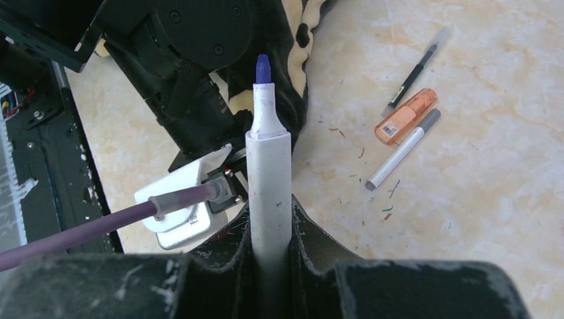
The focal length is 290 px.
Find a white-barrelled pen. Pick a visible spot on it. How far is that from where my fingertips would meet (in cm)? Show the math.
Where the fingertips would meet: at (274, 201), depth: about 14.9 cm
White-barrelled pen: at (416, 135), depth: about 32.6 cm
Ahead = object depth - fingertip depth = 32.6 - 14.9 = 17.7 cm
Right of the fingertips: about 15.6 cm
Down from the fingertips: about -5.0 cm
Distance = sqrt(ahead^2 + right^2 + down^2) = sqrt(17.7^2 + 15.6^2 + (-5.0)^2) = 24.1 cm
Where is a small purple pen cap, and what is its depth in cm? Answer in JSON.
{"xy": [265, 71], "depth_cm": 9.1}
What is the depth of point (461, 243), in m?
0.295
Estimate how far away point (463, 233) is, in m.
0.298
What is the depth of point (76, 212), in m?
0.402
